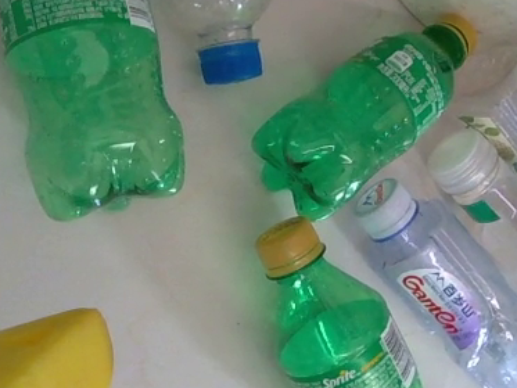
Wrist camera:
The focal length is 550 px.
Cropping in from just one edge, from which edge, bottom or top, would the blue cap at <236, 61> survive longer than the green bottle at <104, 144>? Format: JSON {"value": "bottom"}
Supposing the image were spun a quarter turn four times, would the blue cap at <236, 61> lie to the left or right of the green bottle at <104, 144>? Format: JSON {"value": "right"}
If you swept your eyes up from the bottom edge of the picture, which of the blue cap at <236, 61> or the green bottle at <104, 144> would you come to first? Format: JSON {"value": "the green bottle"}
